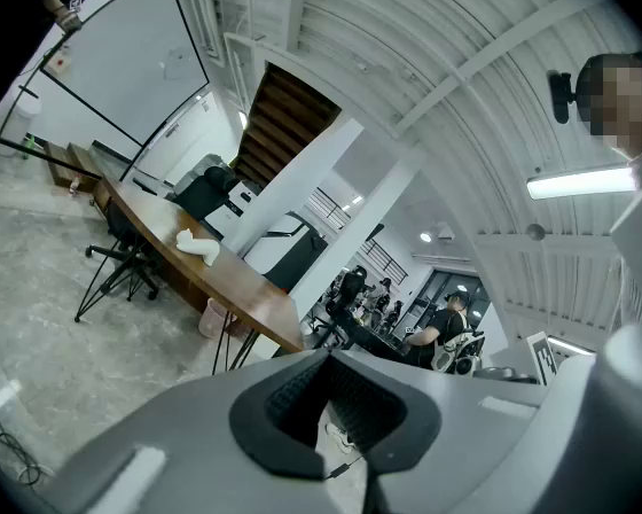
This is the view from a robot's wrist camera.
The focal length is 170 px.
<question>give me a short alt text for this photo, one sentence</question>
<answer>a tilted wide-angle view of a bright workspace with a curved wooden desk, a whiteboard and people in the background.</answer>
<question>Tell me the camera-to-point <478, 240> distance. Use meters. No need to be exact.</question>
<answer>2.0</answer>
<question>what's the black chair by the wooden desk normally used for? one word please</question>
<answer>sitting</answer>
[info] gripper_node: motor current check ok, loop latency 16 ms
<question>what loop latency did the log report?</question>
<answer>16 ms</answer>
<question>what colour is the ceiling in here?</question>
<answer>white</answer>
